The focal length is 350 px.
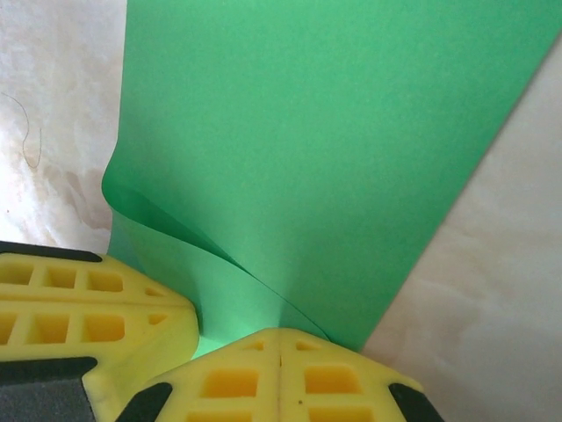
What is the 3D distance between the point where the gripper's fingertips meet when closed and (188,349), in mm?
32

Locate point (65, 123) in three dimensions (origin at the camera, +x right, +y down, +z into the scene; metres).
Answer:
(-0.080, -0.034, 0.127)

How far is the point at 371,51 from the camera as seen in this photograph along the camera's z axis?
0.061 meters

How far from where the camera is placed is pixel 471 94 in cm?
5.4

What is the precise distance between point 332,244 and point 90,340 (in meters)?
0.067

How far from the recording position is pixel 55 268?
0.321 feet

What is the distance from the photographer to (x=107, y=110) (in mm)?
109

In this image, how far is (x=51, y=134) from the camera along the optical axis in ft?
0.442

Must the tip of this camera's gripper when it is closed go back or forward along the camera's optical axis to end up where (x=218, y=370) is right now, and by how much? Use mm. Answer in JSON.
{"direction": "back", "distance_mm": 24}

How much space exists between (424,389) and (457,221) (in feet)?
0.125

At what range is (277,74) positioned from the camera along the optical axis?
72mm

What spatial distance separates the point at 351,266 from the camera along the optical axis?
75 mm

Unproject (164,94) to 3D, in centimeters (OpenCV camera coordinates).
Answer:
(-3.2, -3.2, 9.3)

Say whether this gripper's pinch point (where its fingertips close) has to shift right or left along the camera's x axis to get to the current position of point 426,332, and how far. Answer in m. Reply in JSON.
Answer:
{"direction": "right", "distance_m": 0.029}

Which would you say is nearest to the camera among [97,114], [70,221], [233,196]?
[233,196]

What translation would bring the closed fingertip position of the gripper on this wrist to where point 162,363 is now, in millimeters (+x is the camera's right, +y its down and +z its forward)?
(-33, 5, 0)

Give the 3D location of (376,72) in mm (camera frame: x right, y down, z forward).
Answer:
(17, -25, 61)

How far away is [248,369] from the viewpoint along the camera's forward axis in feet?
0.229

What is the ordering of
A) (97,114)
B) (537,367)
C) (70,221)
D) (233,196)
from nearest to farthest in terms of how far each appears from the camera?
(537,367) < (233,196) < (97,114) < (70,221)

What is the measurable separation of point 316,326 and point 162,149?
6.5cm

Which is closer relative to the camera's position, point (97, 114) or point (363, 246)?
point (363, 246)

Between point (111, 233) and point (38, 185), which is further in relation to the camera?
point (38, 185)

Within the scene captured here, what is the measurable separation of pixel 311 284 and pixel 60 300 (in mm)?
65

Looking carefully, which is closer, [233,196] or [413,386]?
[413,386]

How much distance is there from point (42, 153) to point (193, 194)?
91mm

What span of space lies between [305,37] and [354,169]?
0.027 m

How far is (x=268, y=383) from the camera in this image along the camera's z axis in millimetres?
63
